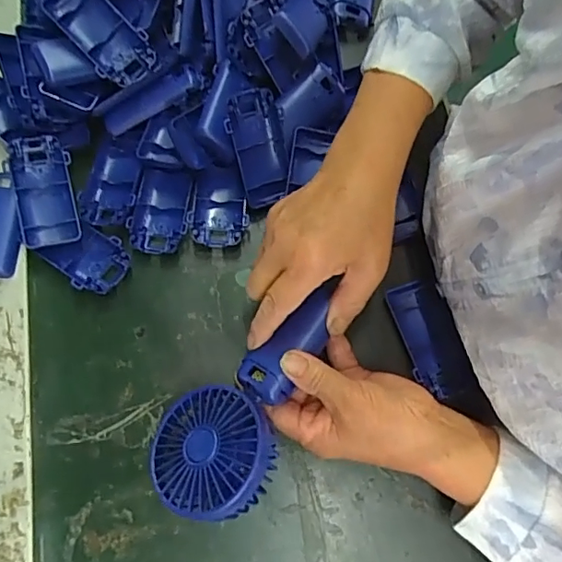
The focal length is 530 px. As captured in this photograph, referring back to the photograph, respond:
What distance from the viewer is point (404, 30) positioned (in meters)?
0.356

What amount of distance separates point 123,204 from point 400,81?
0.239 meters

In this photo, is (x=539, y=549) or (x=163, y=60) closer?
(x=539, y=549)

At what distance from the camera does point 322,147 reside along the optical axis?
0.457 metres

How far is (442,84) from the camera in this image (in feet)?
1.222

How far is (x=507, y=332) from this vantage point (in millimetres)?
317

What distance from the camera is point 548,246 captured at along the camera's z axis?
0.276 m

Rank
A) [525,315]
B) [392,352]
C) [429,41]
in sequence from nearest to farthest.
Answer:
[525,315] → [429,41] → [392,352]

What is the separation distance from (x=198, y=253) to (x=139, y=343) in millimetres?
89

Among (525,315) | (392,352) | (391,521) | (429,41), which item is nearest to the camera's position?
(525,315)

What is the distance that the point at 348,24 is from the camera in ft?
1.654

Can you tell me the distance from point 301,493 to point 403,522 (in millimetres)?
78

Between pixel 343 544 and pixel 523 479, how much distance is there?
0.451 feet

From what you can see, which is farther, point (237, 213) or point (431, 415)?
point (237, 213)

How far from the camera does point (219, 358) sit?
0.428 metres

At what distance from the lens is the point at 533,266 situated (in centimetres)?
28.5

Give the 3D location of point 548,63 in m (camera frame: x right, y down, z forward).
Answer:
(0.119, -0.097, 0.235)

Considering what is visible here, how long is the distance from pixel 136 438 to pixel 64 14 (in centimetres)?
33.9

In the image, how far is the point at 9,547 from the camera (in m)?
0.376

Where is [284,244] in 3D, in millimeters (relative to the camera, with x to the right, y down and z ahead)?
(2, -24, 350)

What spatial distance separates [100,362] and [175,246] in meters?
0.111

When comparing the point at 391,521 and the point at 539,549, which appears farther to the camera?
the point at 391,521

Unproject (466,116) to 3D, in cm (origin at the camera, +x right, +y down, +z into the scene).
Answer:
(11.6, -10.2, 32.8)
